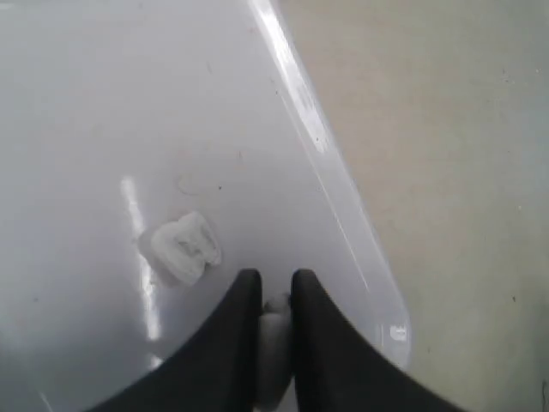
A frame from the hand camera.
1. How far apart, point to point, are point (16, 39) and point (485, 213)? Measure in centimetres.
About 38.1 centimetres apart.
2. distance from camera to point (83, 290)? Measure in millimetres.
143 millimetres from the camera.
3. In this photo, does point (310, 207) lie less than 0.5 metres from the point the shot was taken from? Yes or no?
yes
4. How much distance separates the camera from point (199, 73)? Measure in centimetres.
That's 19.6 centimetres.
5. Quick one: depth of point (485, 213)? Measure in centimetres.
Close to 39.1 centimetres.
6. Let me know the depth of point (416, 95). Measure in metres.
The camera is 0.342 metres from point (416, 95).
